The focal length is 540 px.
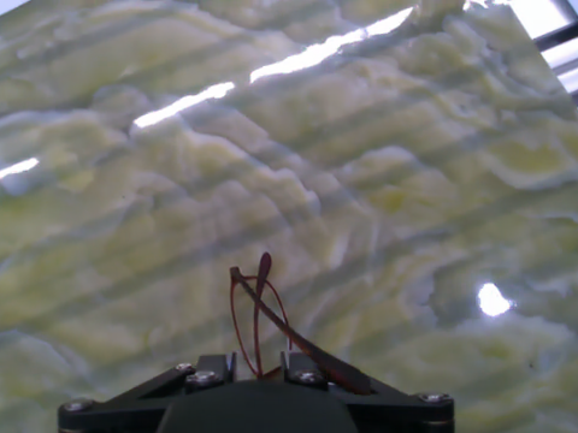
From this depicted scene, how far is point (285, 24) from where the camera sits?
338mm

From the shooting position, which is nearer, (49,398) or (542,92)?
(49,398)

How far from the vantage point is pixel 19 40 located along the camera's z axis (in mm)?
342

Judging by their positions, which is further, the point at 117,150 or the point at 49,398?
the point at 117,150

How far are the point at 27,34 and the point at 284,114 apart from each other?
0.577 ft

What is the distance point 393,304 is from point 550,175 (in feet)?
0.37

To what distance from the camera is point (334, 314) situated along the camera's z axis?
0.29 metres

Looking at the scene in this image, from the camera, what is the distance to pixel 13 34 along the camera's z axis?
34.3 cm

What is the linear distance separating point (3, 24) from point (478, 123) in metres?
0.30

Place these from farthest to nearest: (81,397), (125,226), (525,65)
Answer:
1. (525,65)
2. (125,226)
3. (81,397)

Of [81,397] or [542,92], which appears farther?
[542,92]

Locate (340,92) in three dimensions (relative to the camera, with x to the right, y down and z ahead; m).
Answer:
(0.030, -0.074, 0.324)

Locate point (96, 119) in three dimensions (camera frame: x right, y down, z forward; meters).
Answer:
(-0.116, -0.058, 0.324)

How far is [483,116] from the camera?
317 mm

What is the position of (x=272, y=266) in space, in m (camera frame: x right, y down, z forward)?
(-0.009, 0.027, 0.296)

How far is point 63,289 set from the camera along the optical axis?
296mm

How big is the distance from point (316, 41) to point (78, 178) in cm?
16.5

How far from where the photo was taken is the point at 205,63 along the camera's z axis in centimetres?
33.3

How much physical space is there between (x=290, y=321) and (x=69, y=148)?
166mm

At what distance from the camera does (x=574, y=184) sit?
30.4 centimetres

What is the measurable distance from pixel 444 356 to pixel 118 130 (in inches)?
8.75

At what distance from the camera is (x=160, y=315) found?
291 millimetres

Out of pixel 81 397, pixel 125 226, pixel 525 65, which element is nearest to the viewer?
pixel 81 397
